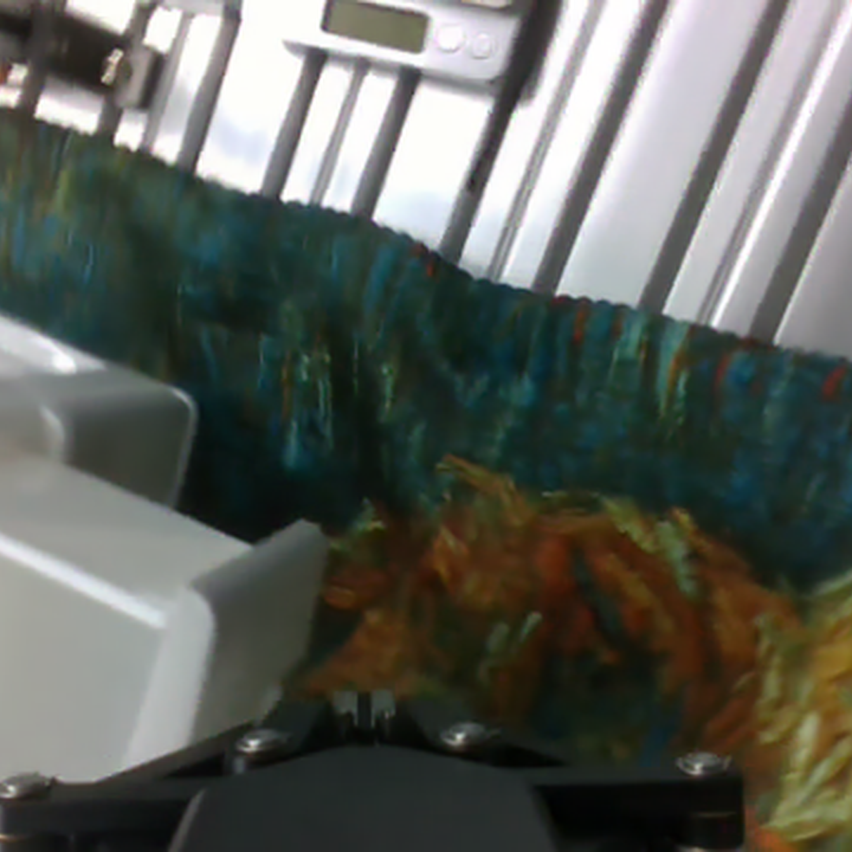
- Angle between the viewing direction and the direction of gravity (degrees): 14
